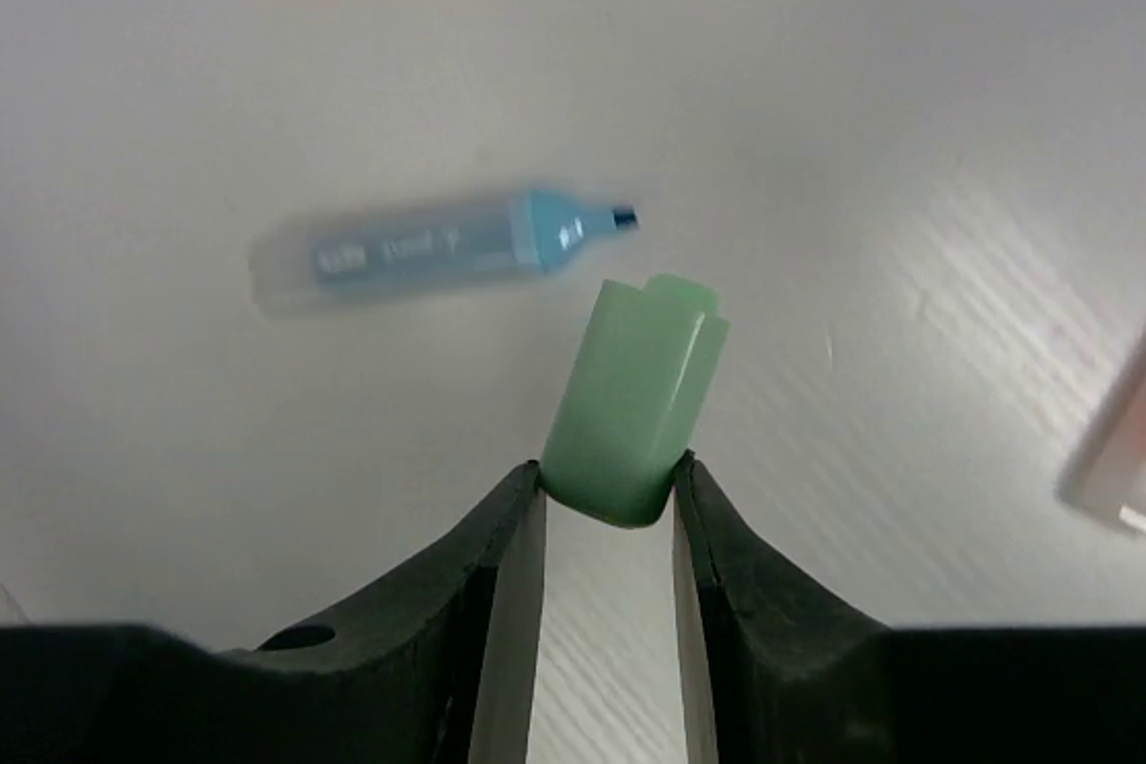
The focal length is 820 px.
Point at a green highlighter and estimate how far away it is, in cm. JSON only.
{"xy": [656, 337], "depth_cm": 13.8}
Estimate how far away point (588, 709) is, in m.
0.21
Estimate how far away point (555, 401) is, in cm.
21.4
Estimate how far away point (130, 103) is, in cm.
22.4
